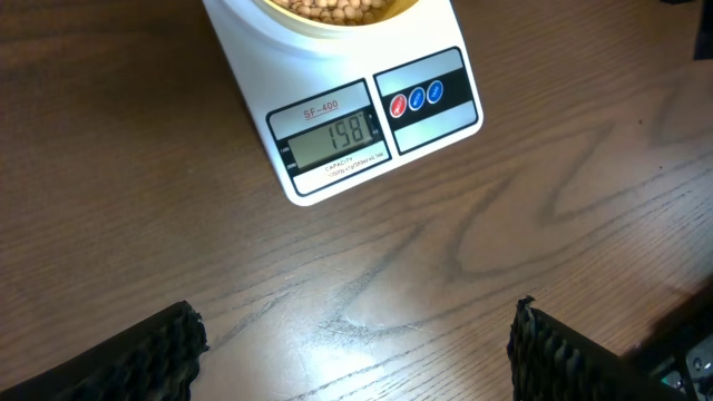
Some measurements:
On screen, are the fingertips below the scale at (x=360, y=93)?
yes
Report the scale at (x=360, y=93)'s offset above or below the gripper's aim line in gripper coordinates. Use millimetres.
up by 32
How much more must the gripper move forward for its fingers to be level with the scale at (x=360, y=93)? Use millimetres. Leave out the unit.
166
